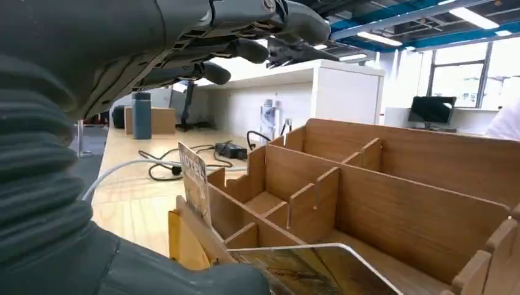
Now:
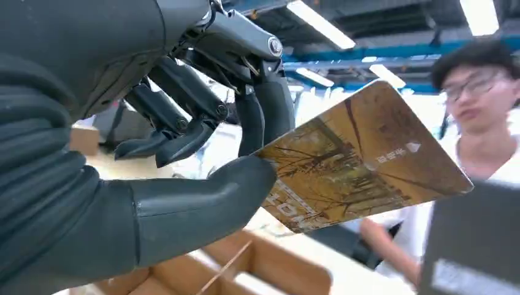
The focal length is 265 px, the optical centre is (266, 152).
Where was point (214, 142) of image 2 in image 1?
[283, 98]
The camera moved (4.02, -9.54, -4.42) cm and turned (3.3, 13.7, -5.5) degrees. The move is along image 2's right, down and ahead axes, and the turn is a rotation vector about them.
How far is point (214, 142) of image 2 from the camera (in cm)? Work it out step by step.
Same point in image 1: (283, 98)
Lens distortion: small
Without the rotation = (283, 98) rotated by (-3.3, -13.7, 5.5) degrees = (224, 112)
Shift in y = 112 − 142 = -30 px
Pixels from centre = 112 − 152 = -40 px
Depth = (focal length × move down − pixels from centre × move ahead) ÷ shift = (265 × (-9.54) − (-40) × (-4.42)) ÷ (-30) = (-2528.1 − 176.8) ÷ (-30) = -2704.9 ÷ (-30) = 90.2 cm
